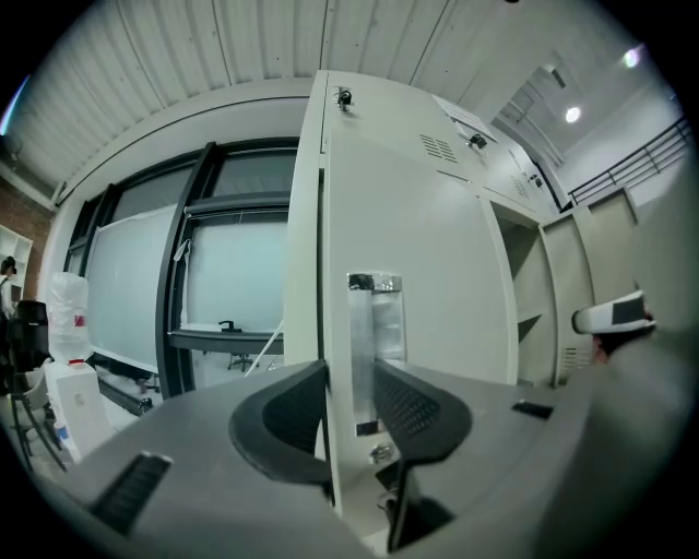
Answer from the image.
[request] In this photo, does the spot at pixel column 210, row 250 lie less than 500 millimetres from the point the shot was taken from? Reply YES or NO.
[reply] NO
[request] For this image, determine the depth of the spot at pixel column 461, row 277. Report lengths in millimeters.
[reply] 172 millimetres.
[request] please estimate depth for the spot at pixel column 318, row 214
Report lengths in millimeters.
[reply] The depth is 169 millimetres.
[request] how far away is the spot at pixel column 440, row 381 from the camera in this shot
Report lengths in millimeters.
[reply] About 71 millimetres.
